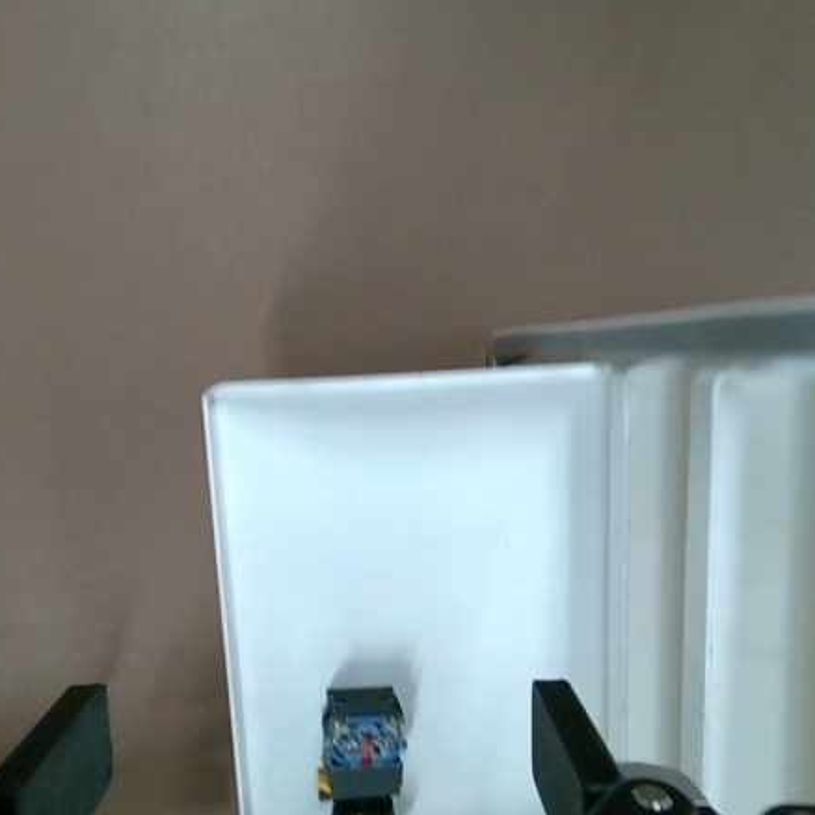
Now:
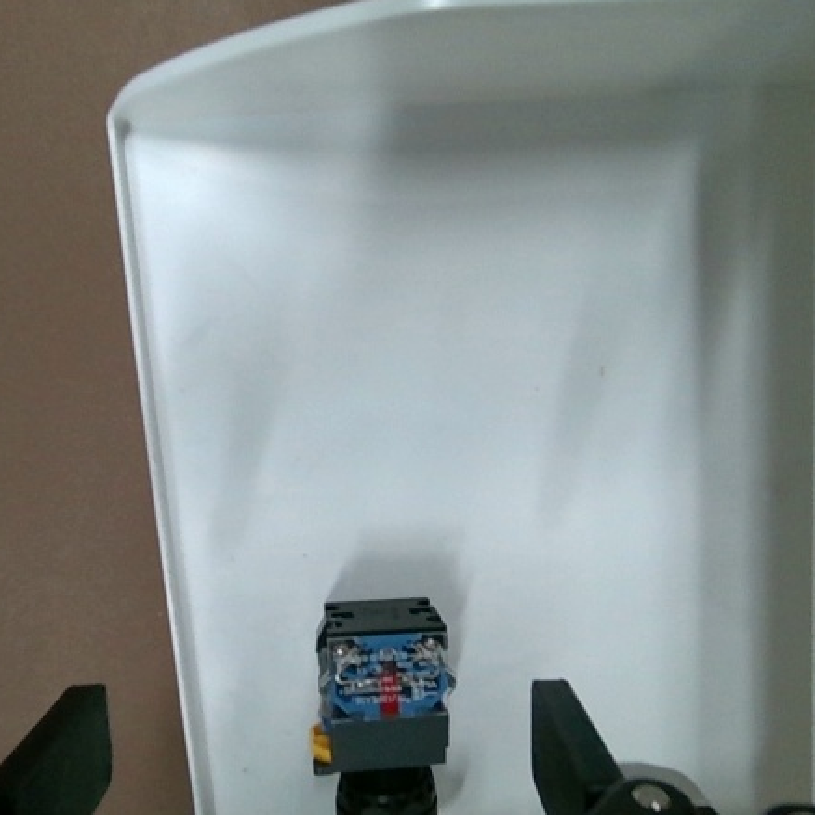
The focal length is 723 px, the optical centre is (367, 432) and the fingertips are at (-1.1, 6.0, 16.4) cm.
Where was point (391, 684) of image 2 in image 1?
[368, 746]
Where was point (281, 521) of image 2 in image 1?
[302, 636]
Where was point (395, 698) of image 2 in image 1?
[370, 755]
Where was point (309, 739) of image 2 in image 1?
[315, 777]
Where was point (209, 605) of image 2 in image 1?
[254, 689]
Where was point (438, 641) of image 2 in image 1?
[397, 719]
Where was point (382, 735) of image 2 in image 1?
[361, 777]
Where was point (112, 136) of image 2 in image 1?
[205, 404]
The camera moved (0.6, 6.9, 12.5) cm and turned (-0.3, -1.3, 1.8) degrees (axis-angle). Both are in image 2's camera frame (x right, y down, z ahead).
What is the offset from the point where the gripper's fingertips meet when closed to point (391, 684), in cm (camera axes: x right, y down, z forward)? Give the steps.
Same point in image 1: (368, 746)
Lens distortion: small
With the camera's turn undone = (368, 746) rotated by (0.3, 1.3, -1.8) degrees = (394, 741)
Parallax in y = 741 - 684 = 57 px
Pixels from centre = 741 - 432 = 309 px
Depth = (focal length * move down - pixels from centre * move ahead) / parallax = (723 * 6.9 - 309 * 12.5) / 57 = (4988.7 - 3862.5) / 57 = 1126.2 / 57 = 19.8 cm
Right of the camera = (x - centre x) * depth / focal length = (391 - 367) * 19.8 / 723 = 0.7 cm
Down from the camera = (y - centre y) * depth / focal length = (684 - 432) * 19.8 / 723 = 6.9 cm
From the fingertips = (right, down, depth) - fingertips = (0.7, 6.9, 19.8) - (-1.1, 6.0, 16.4) = (1.8, 0.9, 3.4) cm
If I closed now, would that point be between the fingertips? no
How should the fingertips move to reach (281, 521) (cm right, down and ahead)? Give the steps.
Same point in image 1: (302, 636)
Lens distortion: small
With the camera's turn undone = (302, 636) rotated by (0.3, 1.3, -1.8) degrees = (325, 633)
Parallax in y = 633 - 521 = 112 px
Pixels from centre = 633 - 432 = 201 px
Depth = (focal length * move down - pixels from centre * move ahead) / parallax = (723 * 6.9 - 201 * 12.5) / 112 = (4988.7 - 2512.5) / 112 = 2476.2 / 112 = 22.1 cm
Right of the camera = (x - centre x) * depth / focal length = (281 - 367) * 22.1 / 723 = -2.6 cm
Down from the camera = (y - centre y) * depth / focal length = (521 - 432) * 22.1 / 723 = 2.7 cm
From the fingertips = (right, down, depth) - fingertips = (-2.6, 2.7, 22.1) - (-1.1, 6.0, 16.4) = (-1.5, -3.3, 5.7) cm
If I closed now, would that point be between the fingertips? no
